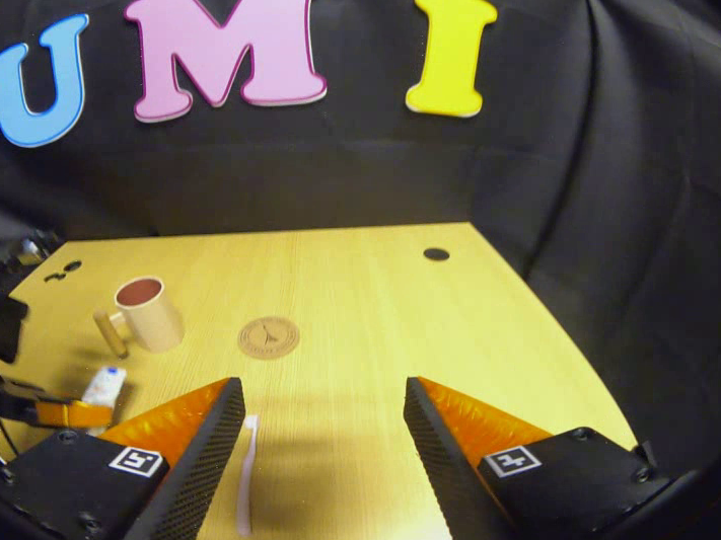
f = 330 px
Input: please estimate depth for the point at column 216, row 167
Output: 21.7 in or so.
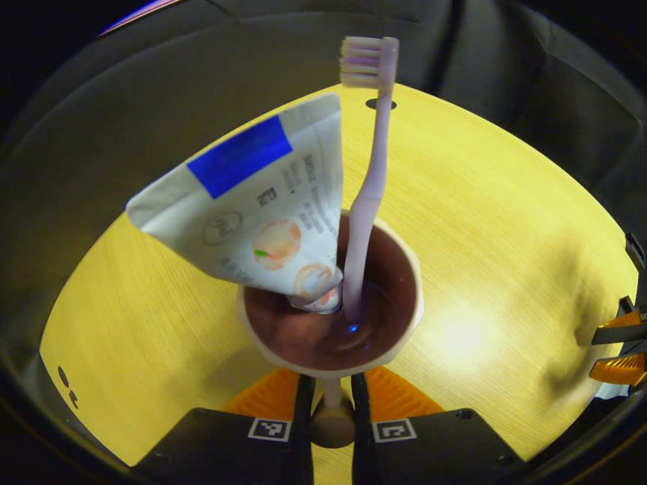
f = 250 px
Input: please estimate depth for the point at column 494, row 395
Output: 5.8 in or so.
